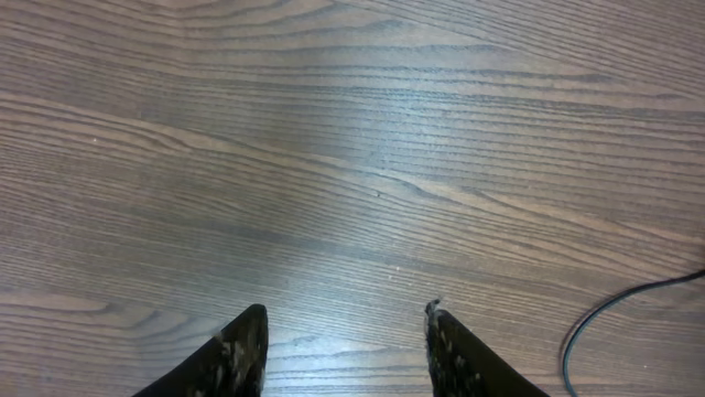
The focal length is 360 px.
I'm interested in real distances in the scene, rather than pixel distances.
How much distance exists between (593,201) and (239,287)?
32.9 centimetres

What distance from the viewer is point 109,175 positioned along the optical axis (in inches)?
11.32

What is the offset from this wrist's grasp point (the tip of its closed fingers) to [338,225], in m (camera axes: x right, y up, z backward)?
(-0.012, 0.011, -0.216)

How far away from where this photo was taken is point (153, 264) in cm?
30.4

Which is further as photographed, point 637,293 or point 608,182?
point 637,293

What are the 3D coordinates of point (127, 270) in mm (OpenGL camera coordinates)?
(-194, -61, -304)

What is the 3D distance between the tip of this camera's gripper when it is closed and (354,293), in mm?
235

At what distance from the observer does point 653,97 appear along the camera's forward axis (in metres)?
0.311

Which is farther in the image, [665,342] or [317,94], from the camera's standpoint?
[665,342]

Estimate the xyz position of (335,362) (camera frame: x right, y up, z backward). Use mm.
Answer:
(-17, -153, -336)

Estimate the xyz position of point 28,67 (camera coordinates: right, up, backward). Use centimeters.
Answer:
(-24.6, 9.9, -26.8)

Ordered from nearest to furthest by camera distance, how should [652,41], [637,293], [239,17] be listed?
[239,17], [652,41], [637,293]

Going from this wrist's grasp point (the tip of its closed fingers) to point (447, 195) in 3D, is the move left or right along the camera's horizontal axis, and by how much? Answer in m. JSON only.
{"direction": "right", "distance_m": 0.083}

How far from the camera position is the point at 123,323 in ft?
1.025

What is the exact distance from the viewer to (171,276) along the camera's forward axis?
0.308 metres

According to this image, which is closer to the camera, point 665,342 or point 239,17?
point 239,17

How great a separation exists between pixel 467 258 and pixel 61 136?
0.353 m

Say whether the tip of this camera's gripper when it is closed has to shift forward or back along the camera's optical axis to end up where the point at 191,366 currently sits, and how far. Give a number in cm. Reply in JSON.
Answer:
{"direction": "back", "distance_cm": 3.3}

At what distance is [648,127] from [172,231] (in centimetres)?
42.6

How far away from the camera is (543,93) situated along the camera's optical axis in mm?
303

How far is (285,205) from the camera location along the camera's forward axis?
304mm

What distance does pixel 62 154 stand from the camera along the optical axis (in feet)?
0.923

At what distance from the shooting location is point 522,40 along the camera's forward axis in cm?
29.3

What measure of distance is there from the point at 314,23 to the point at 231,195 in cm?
15.3

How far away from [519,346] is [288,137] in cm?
29.7

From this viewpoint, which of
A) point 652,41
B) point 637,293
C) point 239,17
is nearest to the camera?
point 239,17

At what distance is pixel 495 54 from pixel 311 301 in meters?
0.264
